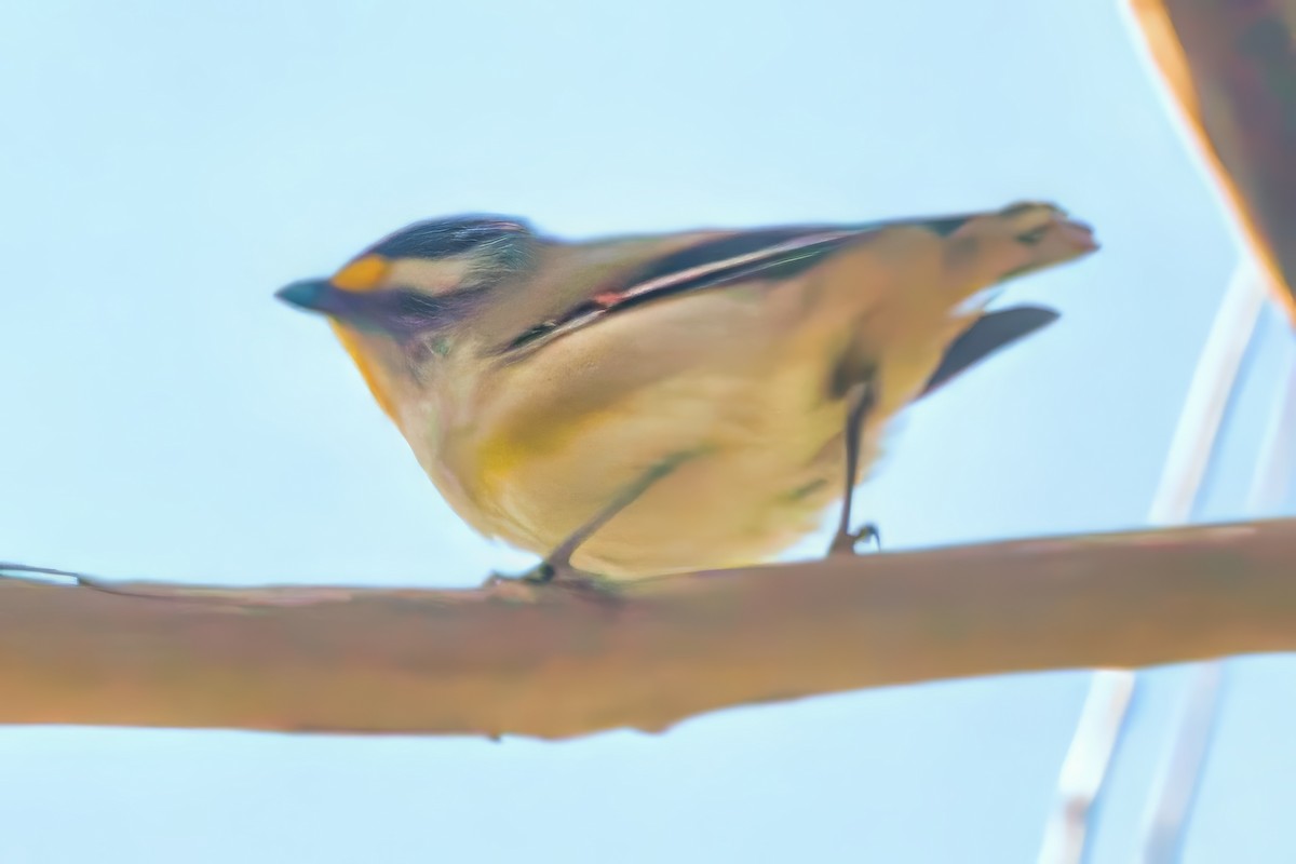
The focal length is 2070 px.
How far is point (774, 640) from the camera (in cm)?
18.9
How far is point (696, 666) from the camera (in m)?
0.19
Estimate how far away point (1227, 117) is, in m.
0.26
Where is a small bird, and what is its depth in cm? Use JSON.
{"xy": [673, 370], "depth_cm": 23.3}
